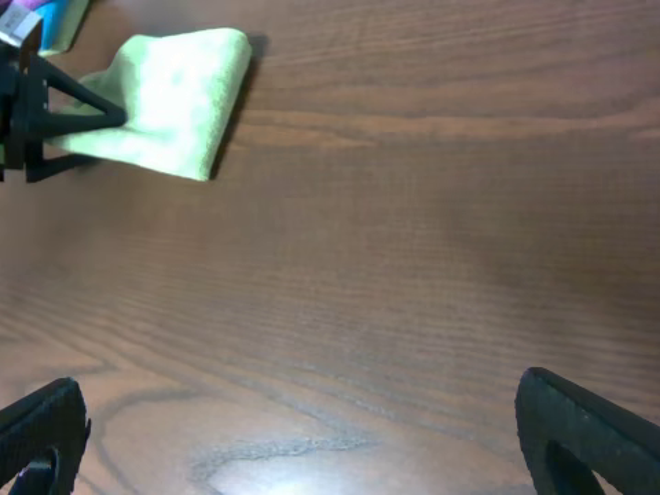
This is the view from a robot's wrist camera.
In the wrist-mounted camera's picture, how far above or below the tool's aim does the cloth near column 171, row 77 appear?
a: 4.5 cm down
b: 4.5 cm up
b
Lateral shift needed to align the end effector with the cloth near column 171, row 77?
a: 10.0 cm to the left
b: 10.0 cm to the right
a
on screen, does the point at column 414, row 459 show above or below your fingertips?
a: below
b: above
a
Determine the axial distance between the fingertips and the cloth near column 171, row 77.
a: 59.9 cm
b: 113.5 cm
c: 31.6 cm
c
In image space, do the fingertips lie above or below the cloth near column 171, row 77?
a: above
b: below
b
